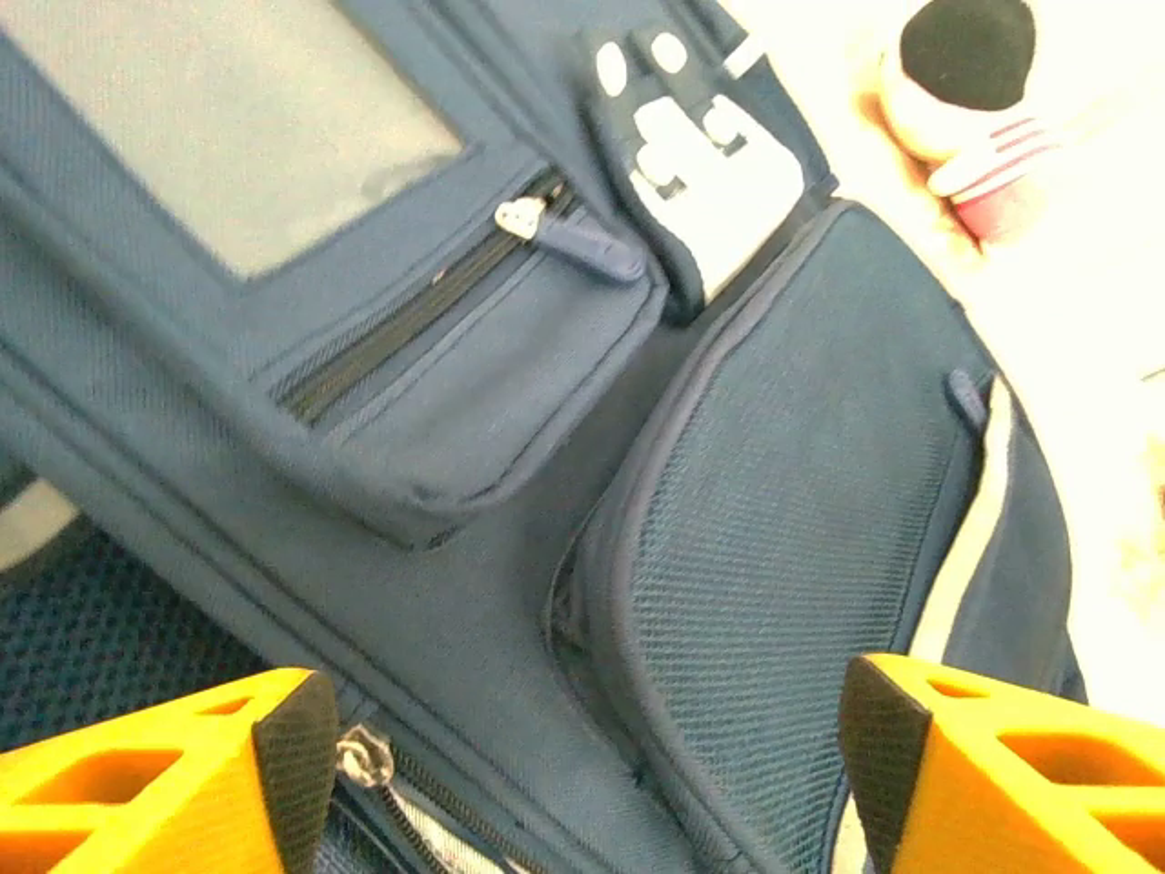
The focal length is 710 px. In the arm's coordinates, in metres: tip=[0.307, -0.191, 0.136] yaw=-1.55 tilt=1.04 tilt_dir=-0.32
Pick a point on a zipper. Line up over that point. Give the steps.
Zipper: at (370, 763)
Going straight down, the gripper lands at: (440, 727)
Offset right in the image ≈ -0.011 m
Offset up in the image ≈ -0.007 m
Image right, in the arm's axes = (cos(yaw), sin(yaw)) = (cos(-1.55), sin(-1.55)) = (0.021, -1.000)
Image up, in the arm's axes = (-sin(yaw), cos(yaw)) = (1.000, 0.021)
Move = offset right * image right + offset up * image up = -0.011 * (0.021, -1.000) + (-0.007) * (1.000, 0.021) = (-0.007, 0.011) m
Target = tip + move = (0.307, -0.191) + (-0.007, 0.011) = (0.300, -0.180) m
Length of the move = sqrt((-0.007)^2 + 0.011^2) = 0.013 m
Lined up already (within 0.02 m)? 0.013 < 0.02, so yes
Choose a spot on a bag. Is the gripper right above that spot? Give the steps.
Bag: at (151, 363)
Going straight down, the gripper lands at: (440, 727)
Offset right in the image ≈ -0.063 m
Offset up in the image ≈ 0.052 m
Image right, in the arm's axes = (cos(yaw), sin(yaw)) = (cos(-1.55), sin(-1.55)) = (0.021, -1.000)
Image up, in the arm's axes = (-sin(yaw), cos(yaw)) = (1.000, 0.021)
Move = offset right * image right + offset up * image up = -0.063 * (0.021, -1.000) + 0.052 * (1.000, 0.021) = (0.051, 0.064) m
Target = tip + move = (0.307, -0.191) + (0.051, 0.064) = (0.358, -0.127) m
Length of the move = sqrt(0.051^2 + 0.064^2) = 0.082 m
Lined up (within 0.02 m)? 0.082 >= 0.02, so no
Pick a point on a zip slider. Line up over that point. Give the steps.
Zip slider: at (588, 246)
Going straight down, the gripper lands at: (440, 727)
Offset right in the image ≈ 0.021 m
Offset up in the image ≈ 0.116 m
Image right, in the arm's axes = (cos(yaw), sin(yaw)) = (cos(-1.55), sin(-1.55)) = (0.021, -1.000)
Image up, in the arm's axes = (-sin(yaw), cos(yaw)) = (1.000, 0.021)
Move = offset right * image right + offset up * image up = 0.021 * (0.021, -1.000) + 0.116 * (1.000, 0.021) = (0.116, -0.019) m
Target = tip + move = (0.307, -0.191) + (0.116, -0.019) = (0.423, -0.210) m
Length of the move = sqrt(0.116^2 + (-0.019)^2) = 0.118 m
Lined up already (within 0.02 m)? 0.118 >= 0.02, so no
